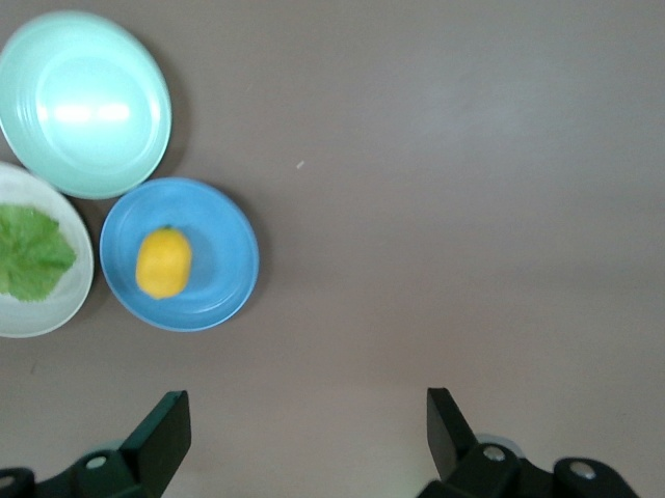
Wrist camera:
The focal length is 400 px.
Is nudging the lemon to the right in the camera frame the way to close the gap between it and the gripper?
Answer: yes
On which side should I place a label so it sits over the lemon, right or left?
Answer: left
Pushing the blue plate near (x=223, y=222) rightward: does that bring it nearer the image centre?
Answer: yes
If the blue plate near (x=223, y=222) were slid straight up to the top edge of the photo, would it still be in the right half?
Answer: no
